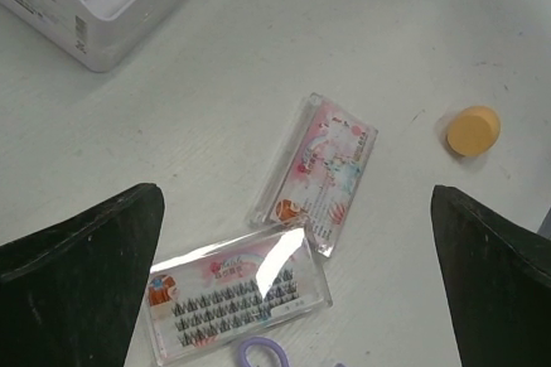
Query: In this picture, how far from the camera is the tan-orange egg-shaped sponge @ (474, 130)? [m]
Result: 0.426
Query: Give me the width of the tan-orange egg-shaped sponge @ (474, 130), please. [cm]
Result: 4.7
